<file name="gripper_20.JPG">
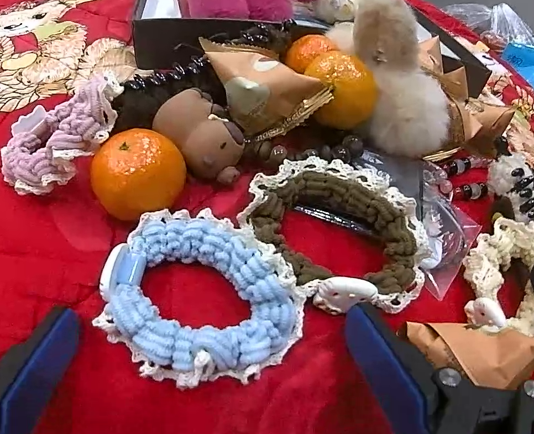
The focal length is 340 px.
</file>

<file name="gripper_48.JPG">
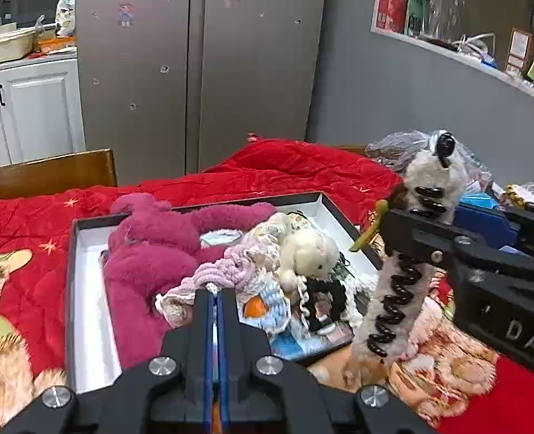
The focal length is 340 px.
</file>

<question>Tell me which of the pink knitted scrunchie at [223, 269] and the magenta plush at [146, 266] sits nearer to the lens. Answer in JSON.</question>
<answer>{"value": "pink knitted scrunchie"}</answer>
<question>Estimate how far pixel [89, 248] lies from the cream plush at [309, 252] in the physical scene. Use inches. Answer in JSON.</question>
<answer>{"value_in": 9.5}</answer>
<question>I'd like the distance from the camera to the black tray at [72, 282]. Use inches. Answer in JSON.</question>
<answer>{"value_in": 10.9}</answer>
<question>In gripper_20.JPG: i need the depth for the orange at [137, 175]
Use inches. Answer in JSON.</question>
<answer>{"value_in": 4.7}</answer>
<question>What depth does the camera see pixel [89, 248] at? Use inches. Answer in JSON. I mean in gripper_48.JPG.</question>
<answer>{"value_in": 13.6}</answer>
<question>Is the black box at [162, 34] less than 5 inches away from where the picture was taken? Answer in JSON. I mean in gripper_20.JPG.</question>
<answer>{"value": false}</answer>
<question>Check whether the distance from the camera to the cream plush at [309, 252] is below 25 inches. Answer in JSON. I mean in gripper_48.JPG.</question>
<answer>{"value": true}</answer>
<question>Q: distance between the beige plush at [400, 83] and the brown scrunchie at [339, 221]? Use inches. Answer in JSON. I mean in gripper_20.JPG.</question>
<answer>{"value_in": 3.2}</answer>
